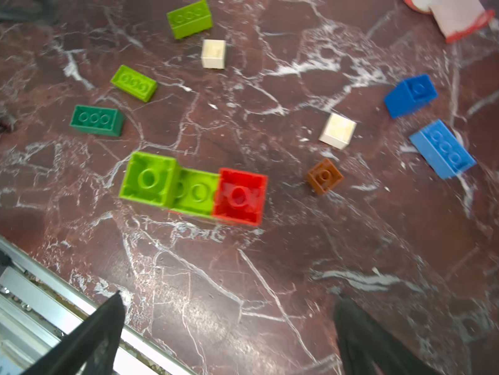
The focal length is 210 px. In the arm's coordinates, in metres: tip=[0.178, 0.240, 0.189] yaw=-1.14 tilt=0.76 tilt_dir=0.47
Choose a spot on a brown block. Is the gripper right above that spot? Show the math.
Brown block: pixel (324, 176)
Going straight down, the gripper lands at: (233, 272)
Offset right in the picture ≈ 0.118 m
Offset up in the picture ≈ 0.112 m
Picture right, in the arm's axes = (cos(yaw), sin(yaw)) = (cos(-1.14), sin(-1.14)) = (0.418, -0.909)
Picture up, in the arm's axes = (-sin(yaw), cos(yaw)) = (0.909, 0.418)
Move = offset right × picture right + offset up × picture up = 0.118 × (0.418, -0.909) + 0.112 × (0.909, 0.418) = (0.151, -0.060) m
Target = tip + move = (0.178, 0.240) + (0.151, -0.060) = (0.329, 0.180) m
Length of the move = √(0.151² + (-0.060)²) = 0.162 m
Lined up (within 0.02 m)? 0.162 ≥ 0.02, so no
